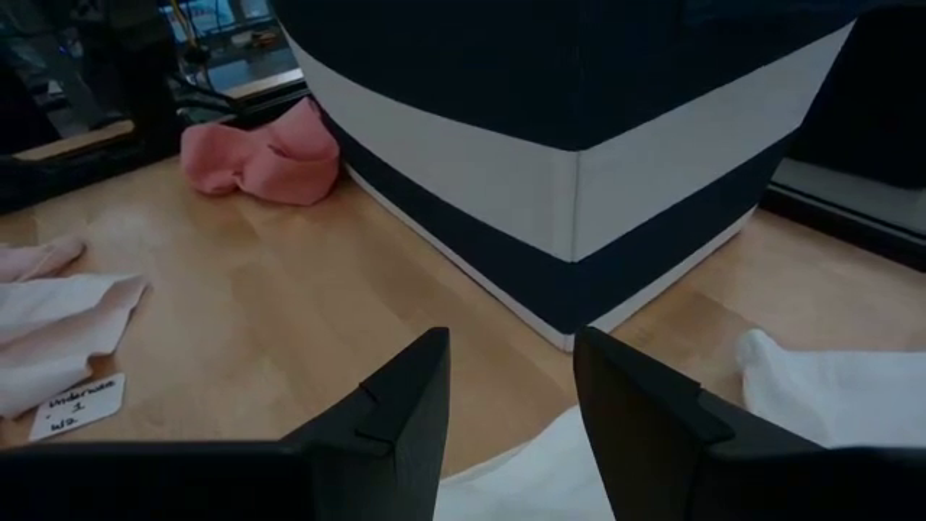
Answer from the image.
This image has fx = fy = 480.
**Question:** Along the gripper's pointing direction, would the paper tag lie beyond a 21cm advance? (yes/no)
**Answer:** no

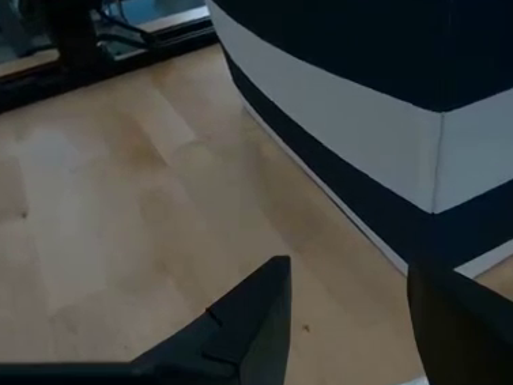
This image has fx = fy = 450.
**Question:** Along the gripper's pointing direction, would the dark blue bin located at (440, 99) lie beyond a 5cm advance? (yes/no)
**Answer:** yes

